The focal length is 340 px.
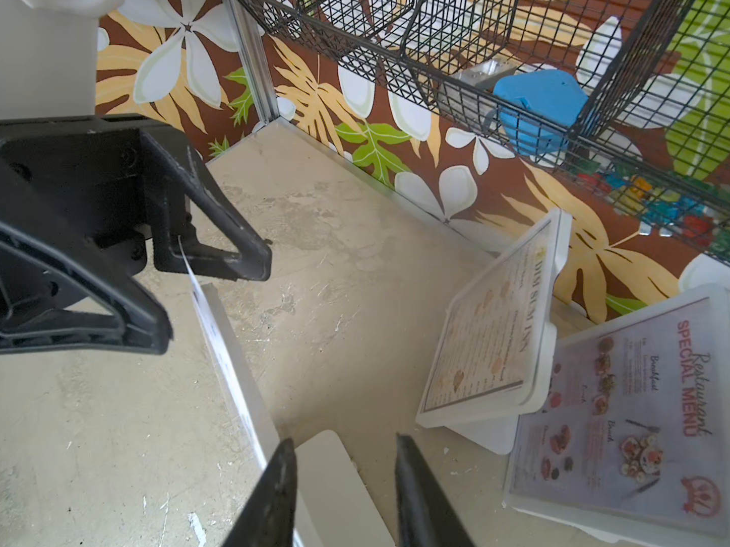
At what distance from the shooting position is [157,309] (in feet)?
0.311

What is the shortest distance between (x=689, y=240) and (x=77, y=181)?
12.03 inches

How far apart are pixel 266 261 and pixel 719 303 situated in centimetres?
31.2

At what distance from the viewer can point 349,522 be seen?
1.218ft

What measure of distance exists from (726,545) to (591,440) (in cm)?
10.8

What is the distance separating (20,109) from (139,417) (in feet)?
1.389

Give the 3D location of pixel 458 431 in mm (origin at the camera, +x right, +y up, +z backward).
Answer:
(108, -172, -412)

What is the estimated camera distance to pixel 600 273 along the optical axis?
442mm

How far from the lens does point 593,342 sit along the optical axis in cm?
35.2

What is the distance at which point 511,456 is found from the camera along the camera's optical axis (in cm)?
39.6

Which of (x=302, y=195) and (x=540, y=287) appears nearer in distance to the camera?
(x=540, y=287)

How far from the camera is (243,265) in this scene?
0.467 feet

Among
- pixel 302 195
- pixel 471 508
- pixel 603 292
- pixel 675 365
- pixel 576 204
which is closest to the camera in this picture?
pixel 675 365

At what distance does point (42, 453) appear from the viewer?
0.408m

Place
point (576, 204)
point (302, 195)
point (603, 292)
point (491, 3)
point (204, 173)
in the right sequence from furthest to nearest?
point (302, 195), point (603, 292), point (576, 204), point (491, 3), point (204, 173)

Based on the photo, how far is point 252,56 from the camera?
650 millimetres

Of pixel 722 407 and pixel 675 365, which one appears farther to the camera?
pixel 675 365

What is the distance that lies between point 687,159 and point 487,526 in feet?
1.223

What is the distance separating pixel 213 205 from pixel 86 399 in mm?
476

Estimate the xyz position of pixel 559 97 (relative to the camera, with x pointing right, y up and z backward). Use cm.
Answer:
(13.7, 11.7, -24.6)

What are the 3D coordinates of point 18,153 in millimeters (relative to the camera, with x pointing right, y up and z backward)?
(-116, 37, -104)

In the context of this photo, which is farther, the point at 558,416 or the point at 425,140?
the point at 425,140

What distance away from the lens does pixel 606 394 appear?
1.018 feet
